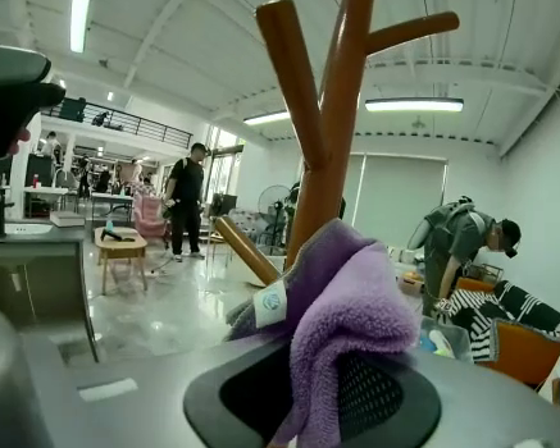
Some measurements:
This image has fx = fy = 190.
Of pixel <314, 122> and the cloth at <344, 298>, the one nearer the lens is the cloth at <344, 298>.
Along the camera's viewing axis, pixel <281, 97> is two hundred ninety centimetres out.
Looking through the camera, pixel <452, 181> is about two hundred sixty-one centimetres away.
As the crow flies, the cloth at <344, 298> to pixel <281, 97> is three hundred fifty-two centimetres.
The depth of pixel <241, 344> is eight centimetres.
